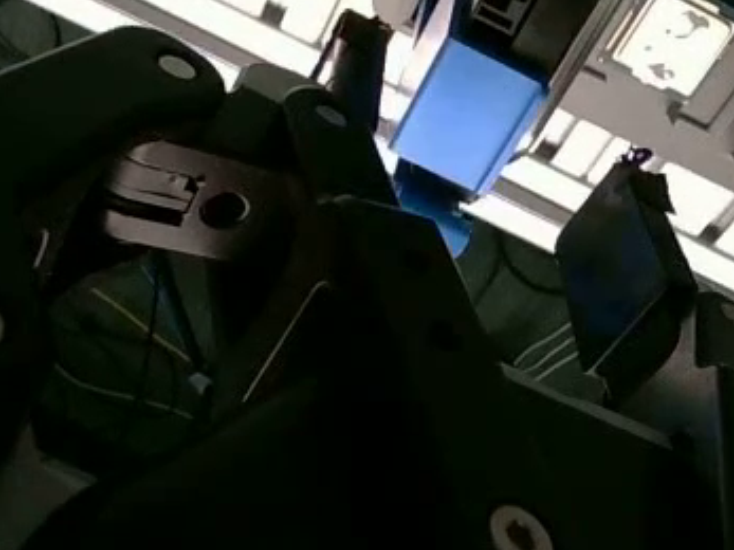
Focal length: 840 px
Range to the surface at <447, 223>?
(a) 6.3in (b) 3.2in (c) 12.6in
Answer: a
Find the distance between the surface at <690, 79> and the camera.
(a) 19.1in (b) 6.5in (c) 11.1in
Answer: c
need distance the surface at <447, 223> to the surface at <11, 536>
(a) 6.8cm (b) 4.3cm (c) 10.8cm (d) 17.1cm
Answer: c
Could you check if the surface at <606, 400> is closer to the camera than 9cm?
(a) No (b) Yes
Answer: a
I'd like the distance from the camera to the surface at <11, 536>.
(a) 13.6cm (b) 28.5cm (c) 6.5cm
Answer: c
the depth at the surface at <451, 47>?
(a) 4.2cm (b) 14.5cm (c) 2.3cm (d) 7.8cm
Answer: b
